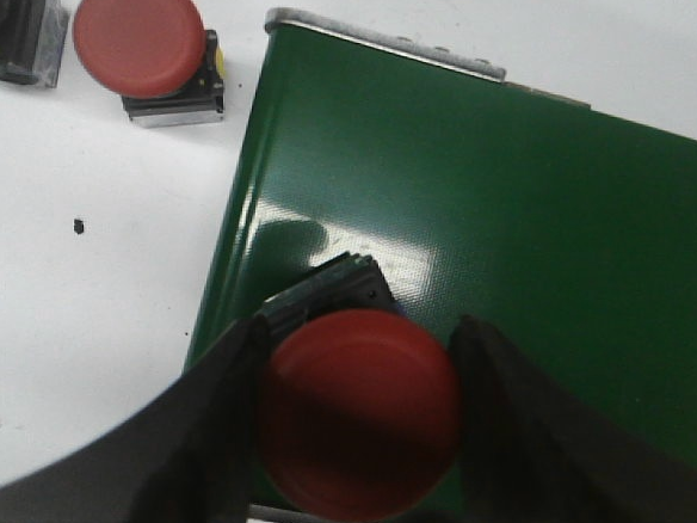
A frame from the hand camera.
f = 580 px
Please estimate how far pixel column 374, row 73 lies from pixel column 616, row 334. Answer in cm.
12.0
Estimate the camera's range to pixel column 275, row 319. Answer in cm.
14.8
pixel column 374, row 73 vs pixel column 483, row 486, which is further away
pixel column 374, row 73
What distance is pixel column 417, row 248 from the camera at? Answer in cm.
19.1
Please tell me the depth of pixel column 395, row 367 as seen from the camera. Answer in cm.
10.9
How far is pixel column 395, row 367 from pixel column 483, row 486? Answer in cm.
2.5
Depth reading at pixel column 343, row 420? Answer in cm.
10.9
